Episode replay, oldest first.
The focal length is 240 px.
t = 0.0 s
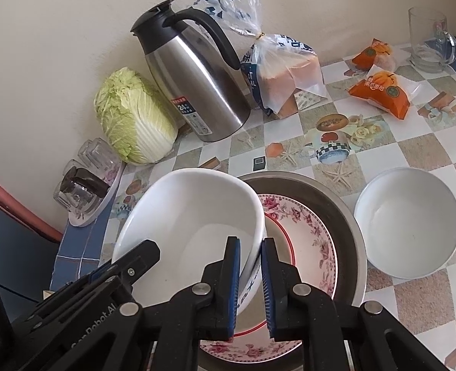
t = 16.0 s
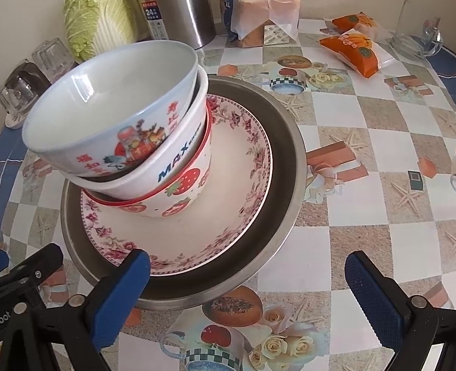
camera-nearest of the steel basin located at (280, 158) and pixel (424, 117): the steel basin located at (280, 158)
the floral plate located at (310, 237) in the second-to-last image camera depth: 21.9 cm
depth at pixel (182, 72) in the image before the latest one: 34.8 cm
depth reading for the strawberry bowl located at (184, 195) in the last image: 15.9 cm
